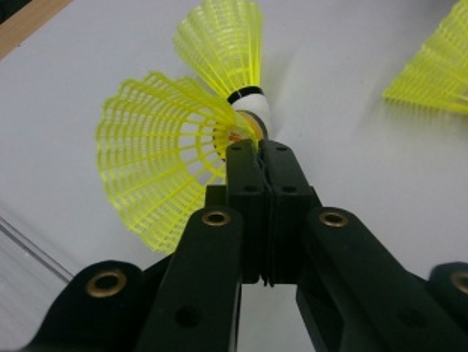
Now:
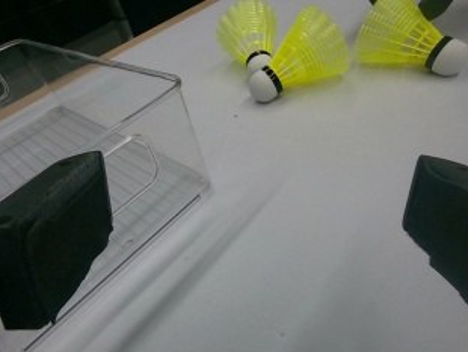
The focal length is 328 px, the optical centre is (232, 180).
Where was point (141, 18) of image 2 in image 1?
out of view
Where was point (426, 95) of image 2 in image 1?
out of view
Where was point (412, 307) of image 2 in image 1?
out of view
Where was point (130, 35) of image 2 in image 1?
out of view
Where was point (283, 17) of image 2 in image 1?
out of view
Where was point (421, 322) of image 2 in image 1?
out of view
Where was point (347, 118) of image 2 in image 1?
[386, 218]
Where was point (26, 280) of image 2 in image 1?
on the gripper
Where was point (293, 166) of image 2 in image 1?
hidden
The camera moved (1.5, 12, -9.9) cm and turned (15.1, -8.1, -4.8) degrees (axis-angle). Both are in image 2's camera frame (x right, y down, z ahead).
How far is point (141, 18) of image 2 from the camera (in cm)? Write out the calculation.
Match in image 1: out of view, so can't triangulate
Depth by eye ≈ 180.0 cm
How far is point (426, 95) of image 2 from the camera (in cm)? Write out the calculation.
Match in image 1: out of view, so can't triangulate
Depth by eye ≈ 25.3 cm
